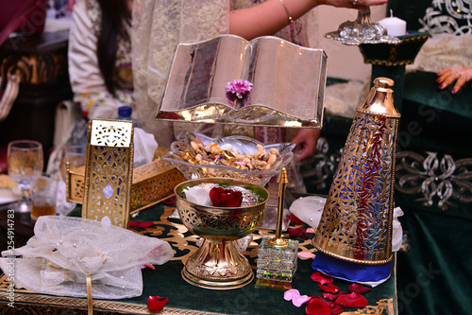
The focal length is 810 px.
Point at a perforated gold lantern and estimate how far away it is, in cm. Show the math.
Position in the image: (364, 185)
Opposite edges: (351, 261), (383, 78)
Size in the image = sqrt((383 - 351)^2 + (261 - 78)^2) = 186 px
Actual size ≈ 30.9 cm
Depth = focal length * actual size / size in the image = 810 * 30.9 / 186 = 134.6 cm
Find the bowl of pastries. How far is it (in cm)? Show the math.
Position in the image: (228, 158)
Opposite edges: (163, 156), (291, 160)
Size in the image = sqrt((291 - 163)^2 + (160 - 156)^2) = 128 px
Actual size ≈ 24.0 cm
Depth = focal length * actual size / size in the image = 810 * 24.0 / 128 = 151.9 cm
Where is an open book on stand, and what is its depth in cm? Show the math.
Position in the image: (257, 69)
Opposite edges: (166, 84), (325, 82)
Size in the image = sqrt((325 - 166)^2 + (84 - 82)^2) = 159 px
Actual size ≈ 30.4 cm
Depth = focal length * actual size / size in the image = 810 * 30.4 / 159 = 154.9 cm
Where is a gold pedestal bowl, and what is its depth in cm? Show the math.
Position in the image: (220, 235)
Opposite edges: (213, 288), (227, 178)
Size in the image = sqrt((227 - 213)^2 + (288 - 178)^2) = 111 px
Actual size ≈ 18.4 cm
Depth = focal length * actual size / size in the image = 810 * 18.4 / 111 = 134.3 cm
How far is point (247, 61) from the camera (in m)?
1.586
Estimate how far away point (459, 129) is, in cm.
206.4
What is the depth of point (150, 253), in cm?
139.2
